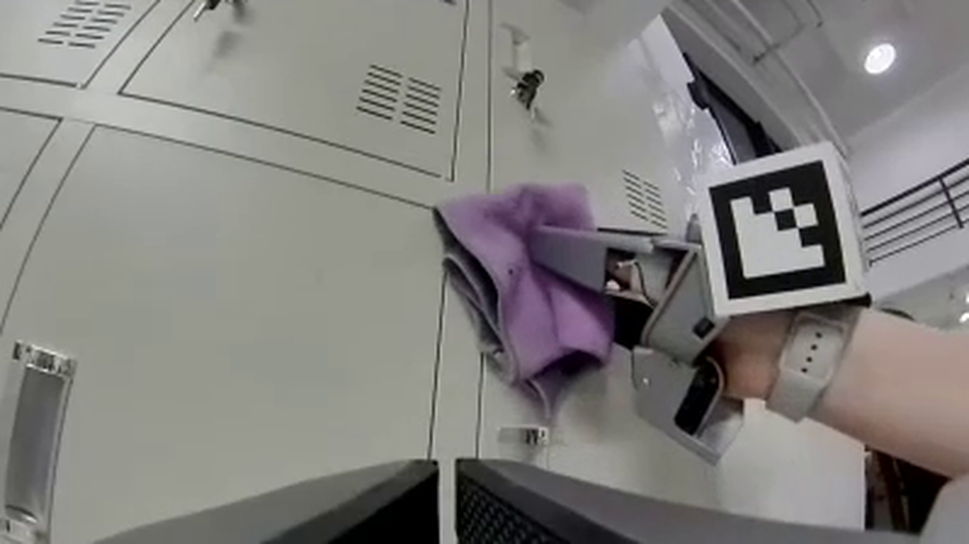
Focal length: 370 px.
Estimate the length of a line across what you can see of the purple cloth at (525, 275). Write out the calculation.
True size ~ 15.9 cm
Opposite edges: (508, 190), (554, 409)
Size in pixels = sqrt((554 - 508)**2 + (409 - 190)**2) = 224 px
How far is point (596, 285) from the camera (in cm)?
20.5
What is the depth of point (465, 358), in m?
0.237
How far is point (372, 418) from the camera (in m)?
0.201
